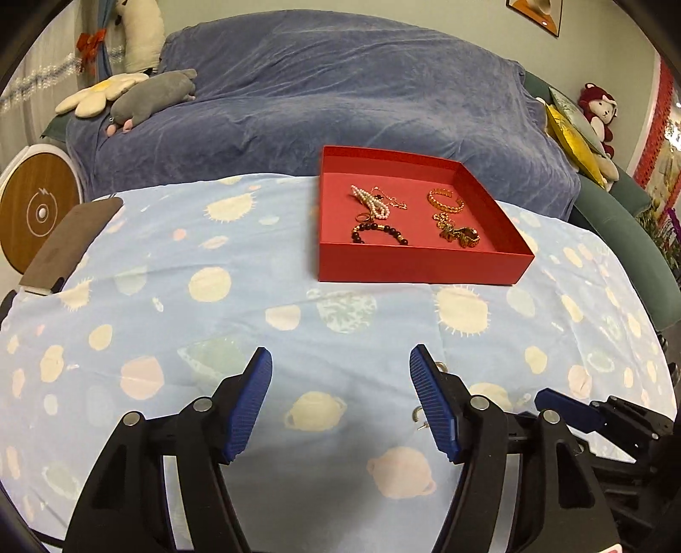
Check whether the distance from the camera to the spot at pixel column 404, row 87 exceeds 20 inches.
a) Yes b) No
a) Yes
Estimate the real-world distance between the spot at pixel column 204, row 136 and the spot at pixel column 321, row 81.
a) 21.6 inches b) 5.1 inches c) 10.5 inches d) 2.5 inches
a) 21.6 inches
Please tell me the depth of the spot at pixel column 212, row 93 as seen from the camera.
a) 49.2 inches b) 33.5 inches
b) 33.5 inches
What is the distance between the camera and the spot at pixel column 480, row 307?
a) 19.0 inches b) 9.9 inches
b) 9.9 inches
